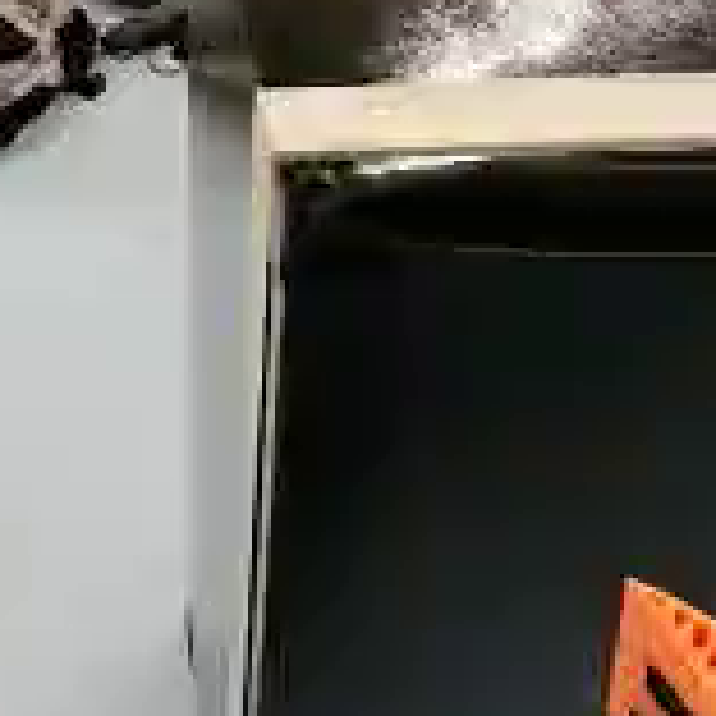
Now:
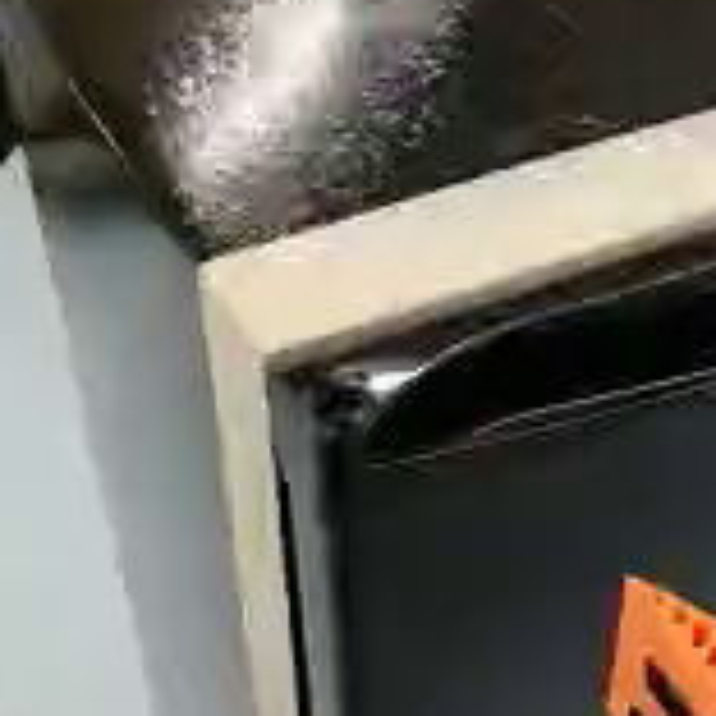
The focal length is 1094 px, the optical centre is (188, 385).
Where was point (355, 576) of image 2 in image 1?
[307, 334]
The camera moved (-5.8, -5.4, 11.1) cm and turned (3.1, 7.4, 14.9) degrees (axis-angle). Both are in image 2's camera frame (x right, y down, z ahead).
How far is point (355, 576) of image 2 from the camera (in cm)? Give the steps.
Same point in image 1: (307, 334)
Lens distortion: small
Corrected for the turn = (307, 334) rotated by (-3.1, -7.4, -14.9) degrees = (157, 382)
Disparity in x = 157 − 355 = -198 px
Pixels from centre = 157 − 188 = -31 px
Depth = (focal length × move right − pixels from centre × move ahead) ÷ disparity = (1094 × (-5.8) − (-31) × 11.1) ÷ (-198) = (-6345.2 − (-344.1)) ÷ (-198) = -6001.1 ÷ (-198) = 30.3 cm
